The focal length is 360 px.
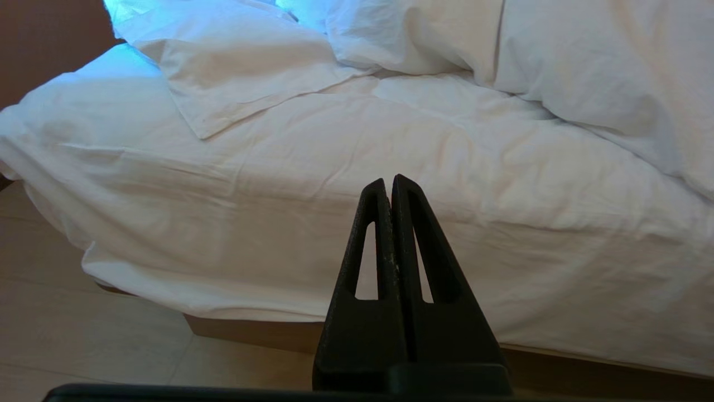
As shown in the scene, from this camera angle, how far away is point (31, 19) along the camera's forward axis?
1.319 metres

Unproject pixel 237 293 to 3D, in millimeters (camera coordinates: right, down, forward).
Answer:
(-185, 139, 565)

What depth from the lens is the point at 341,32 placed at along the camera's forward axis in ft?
1.996

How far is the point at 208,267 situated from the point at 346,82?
357 millimetres

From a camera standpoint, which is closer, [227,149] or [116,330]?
[227,149]

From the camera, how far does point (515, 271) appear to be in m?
0.455

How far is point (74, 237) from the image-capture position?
61.5 cm

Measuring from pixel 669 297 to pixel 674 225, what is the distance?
9.6 centimetres

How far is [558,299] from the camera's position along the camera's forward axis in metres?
0.460

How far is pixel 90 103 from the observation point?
51.9 cm

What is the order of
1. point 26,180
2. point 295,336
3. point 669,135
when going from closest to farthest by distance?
point 669,135 < point 26,180 < point 295,336

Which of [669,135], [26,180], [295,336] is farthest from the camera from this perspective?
[295,336]

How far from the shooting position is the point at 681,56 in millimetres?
452

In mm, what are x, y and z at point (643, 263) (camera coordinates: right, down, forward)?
(335, 70, 420)

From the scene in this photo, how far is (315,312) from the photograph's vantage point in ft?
1.818

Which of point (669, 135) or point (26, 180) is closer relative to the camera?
point (669, 135)

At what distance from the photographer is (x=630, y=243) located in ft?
1.350

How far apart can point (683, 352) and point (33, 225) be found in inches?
59.78

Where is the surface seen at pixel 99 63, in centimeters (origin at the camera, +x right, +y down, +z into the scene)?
(-44.0, -24.0, 62.0)

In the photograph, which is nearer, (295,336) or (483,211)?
(483,211)

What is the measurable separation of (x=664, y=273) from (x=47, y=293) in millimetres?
1278

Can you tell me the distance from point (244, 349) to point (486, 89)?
2.415 feet

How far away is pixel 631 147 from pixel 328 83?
0.420 m
